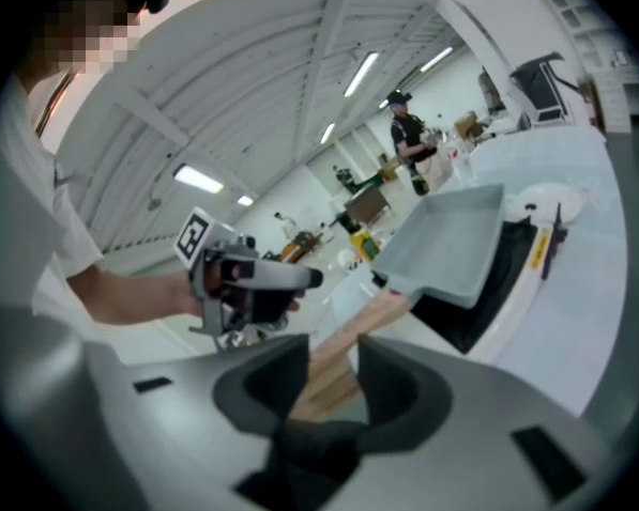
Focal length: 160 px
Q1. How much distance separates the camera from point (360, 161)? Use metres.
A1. 5.76 m.

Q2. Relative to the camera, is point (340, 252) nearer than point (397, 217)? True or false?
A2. True.

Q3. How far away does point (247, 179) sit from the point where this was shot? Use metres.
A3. 3.79 m.

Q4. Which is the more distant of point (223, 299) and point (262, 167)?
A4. Point (262, 167).

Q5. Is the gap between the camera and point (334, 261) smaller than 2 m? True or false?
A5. False.

